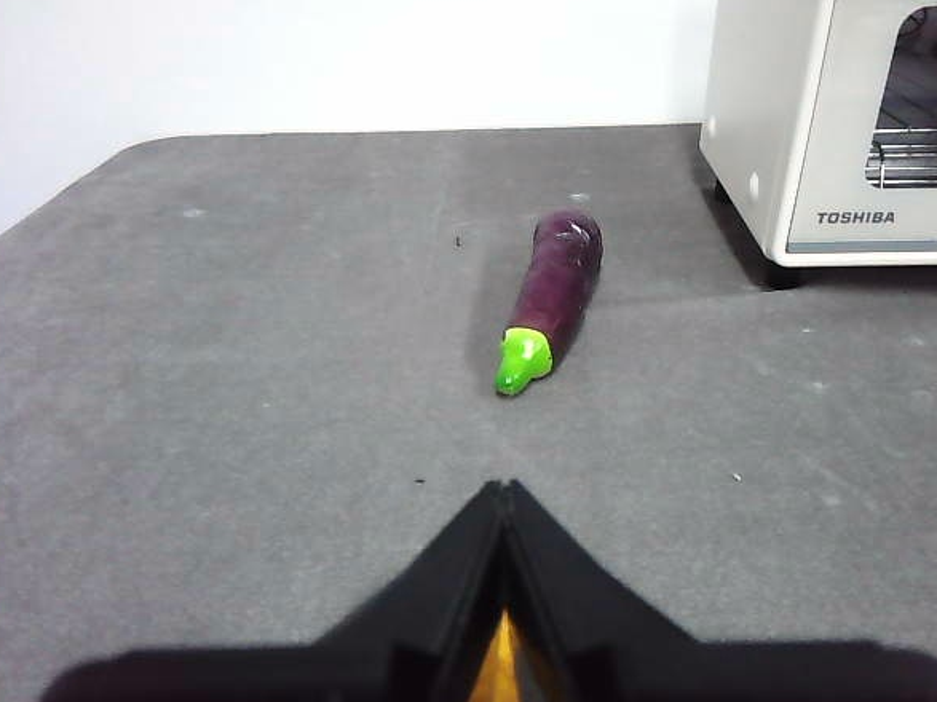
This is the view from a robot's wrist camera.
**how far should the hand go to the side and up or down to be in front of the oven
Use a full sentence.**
Along its own axes, the gripper should go toward the oven by 17.6 cm to the right and 5.6 cm up.

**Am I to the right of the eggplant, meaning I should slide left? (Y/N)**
N

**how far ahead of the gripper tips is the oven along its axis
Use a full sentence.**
The forward offset of the oven from the gripper's fingertips along the gripper's pointing direction is 27.8 cm.

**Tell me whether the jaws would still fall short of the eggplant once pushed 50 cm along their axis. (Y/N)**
N

